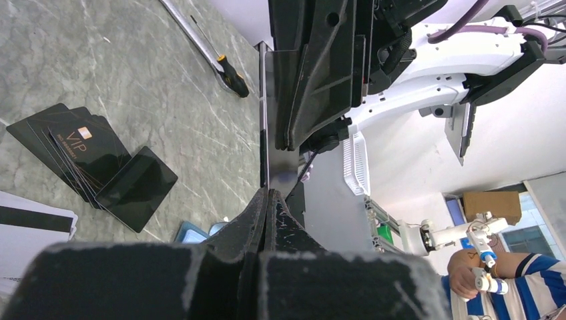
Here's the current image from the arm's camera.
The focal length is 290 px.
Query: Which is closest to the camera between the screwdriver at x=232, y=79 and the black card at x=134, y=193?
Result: black card
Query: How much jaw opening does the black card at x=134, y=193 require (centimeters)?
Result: 5.2
